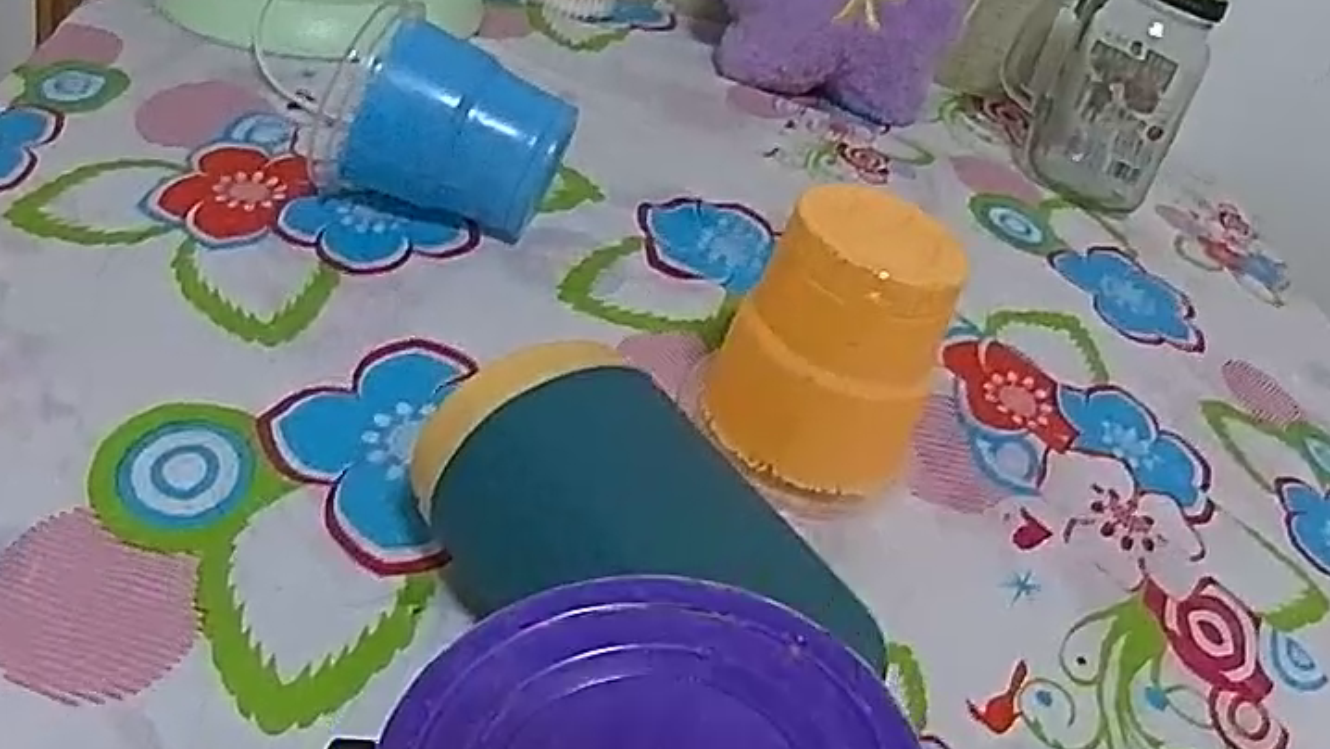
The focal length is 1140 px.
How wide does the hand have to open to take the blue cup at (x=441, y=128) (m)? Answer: 0.081 m
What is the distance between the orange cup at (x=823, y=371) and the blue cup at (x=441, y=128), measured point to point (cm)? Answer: 16.3 cm
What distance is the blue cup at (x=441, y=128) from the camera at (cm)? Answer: 37.9 cm
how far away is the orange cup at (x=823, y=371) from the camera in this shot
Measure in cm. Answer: 31.3 cm
